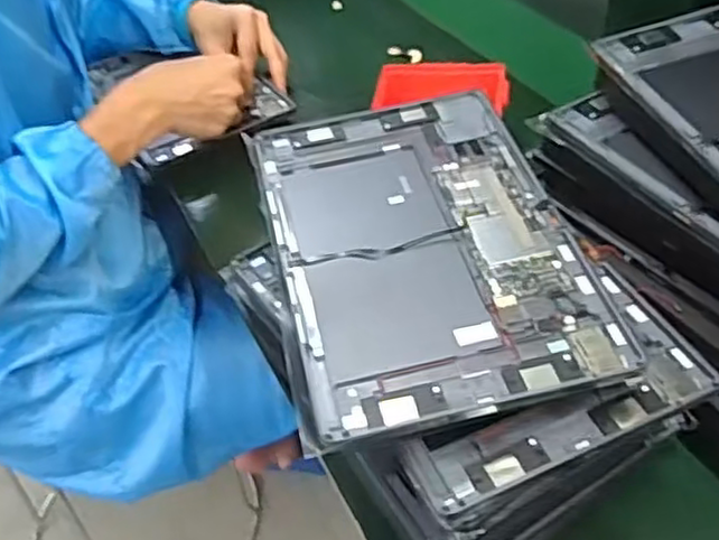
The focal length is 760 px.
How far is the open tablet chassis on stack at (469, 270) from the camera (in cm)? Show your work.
Edges: (292, 394), (627, 327)
Actual size ≈ 20.6 cm
Apparent size = sqrt((627 - 292)^2 + (394 - 327)^2) = 342 px
Distance = focal length * actual size / apparent size = 760 * 20.6 / 342 = 45.8 cm
